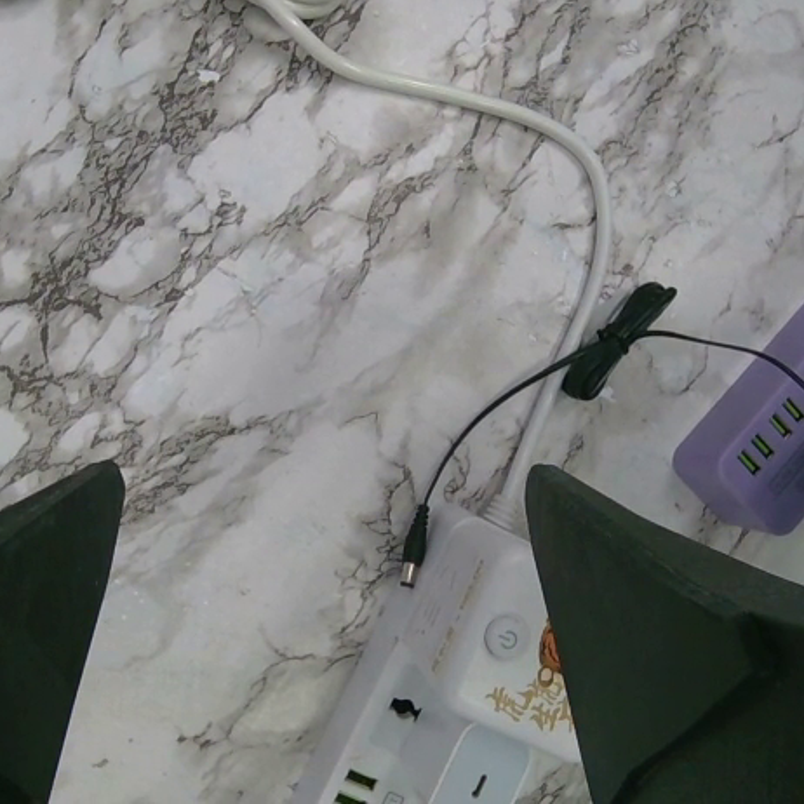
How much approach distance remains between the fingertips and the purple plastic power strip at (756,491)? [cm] 7.3 cm
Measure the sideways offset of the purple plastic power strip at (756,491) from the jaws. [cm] right 17.9 cm
